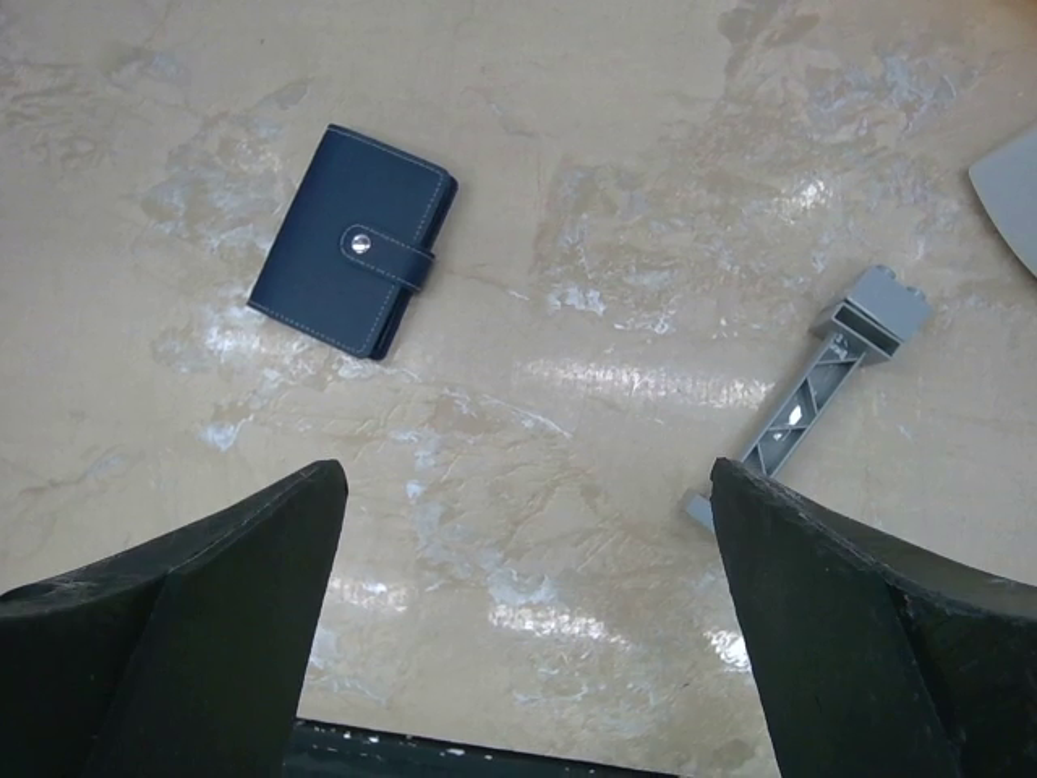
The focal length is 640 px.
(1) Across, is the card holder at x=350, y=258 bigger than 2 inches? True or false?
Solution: True.
